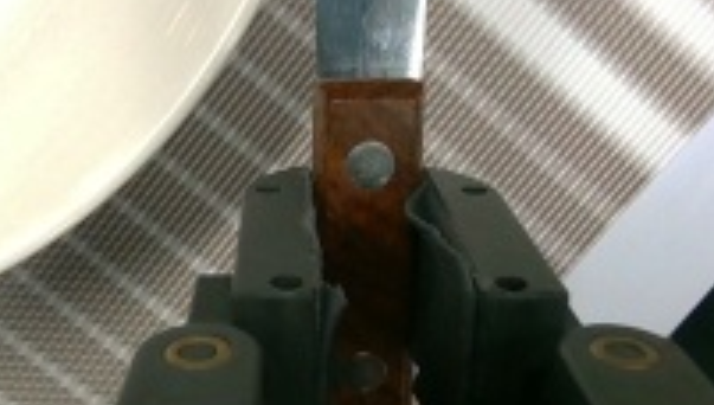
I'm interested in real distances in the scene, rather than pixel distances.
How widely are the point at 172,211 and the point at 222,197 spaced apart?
0.011 m

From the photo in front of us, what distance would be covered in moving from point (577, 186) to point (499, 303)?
0.100 meters

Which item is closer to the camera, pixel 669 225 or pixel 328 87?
pixel 328 87

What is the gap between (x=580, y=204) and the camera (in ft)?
0.566

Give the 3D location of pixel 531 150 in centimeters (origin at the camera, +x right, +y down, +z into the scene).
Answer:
(3.7, -1.1, 17.0)

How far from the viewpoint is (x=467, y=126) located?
168 millimetres

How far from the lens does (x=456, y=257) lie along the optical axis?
0.087 metres

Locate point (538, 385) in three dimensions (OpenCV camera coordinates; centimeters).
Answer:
(1.9, 1.9, 8.1)

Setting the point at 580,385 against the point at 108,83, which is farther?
the point at 108,83

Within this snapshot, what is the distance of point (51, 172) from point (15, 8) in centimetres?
4.2

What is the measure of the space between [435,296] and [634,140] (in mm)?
98

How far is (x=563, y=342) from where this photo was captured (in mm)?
78

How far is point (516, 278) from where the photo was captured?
8.3cm

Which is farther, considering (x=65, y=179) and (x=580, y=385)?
(x=65, y=179)

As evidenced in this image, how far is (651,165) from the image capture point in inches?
6.84

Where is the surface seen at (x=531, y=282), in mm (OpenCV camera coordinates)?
(18, 9, 82)

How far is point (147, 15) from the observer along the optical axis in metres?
0.138

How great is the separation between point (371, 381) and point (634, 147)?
0.098 m

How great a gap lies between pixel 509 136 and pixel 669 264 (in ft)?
0.156

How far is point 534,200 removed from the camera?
17.1 cm

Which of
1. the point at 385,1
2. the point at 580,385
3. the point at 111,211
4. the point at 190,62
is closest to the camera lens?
the point at 580,385

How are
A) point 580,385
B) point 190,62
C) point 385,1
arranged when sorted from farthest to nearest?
point 190,62, point 385,1, point 580,385

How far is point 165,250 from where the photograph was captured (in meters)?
0.163
